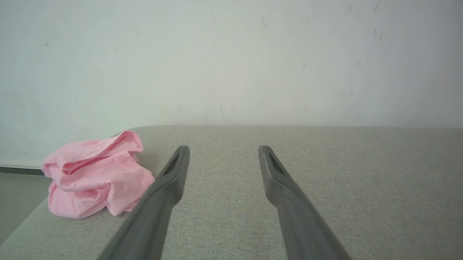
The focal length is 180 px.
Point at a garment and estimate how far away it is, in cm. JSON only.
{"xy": [102, 180], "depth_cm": 21.5}
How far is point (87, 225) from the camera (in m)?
0.238
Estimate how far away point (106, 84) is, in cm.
58.1
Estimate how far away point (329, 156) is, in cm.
32.8
